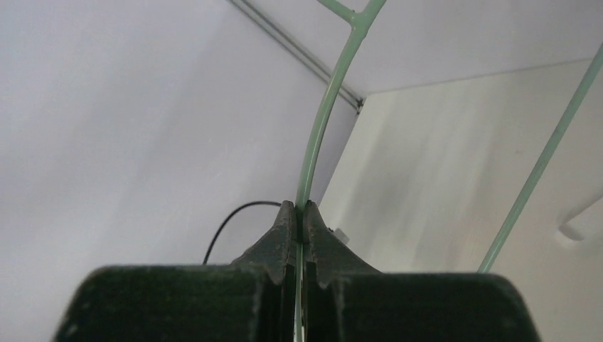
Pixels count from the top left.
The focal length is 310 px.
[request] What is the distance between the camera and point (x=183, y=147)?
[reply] The estimated depth of point (x=183, y=147) from the camera is 71.4 centimetres.
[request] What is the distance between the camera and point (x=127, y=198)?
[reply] From the lens, point (x=127, y=198) is about 66.1 centimetres away.
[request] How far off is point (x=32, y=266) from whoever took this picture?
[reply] The distance from the camera to point (x=32, y=266) is 58.4 centimetres.
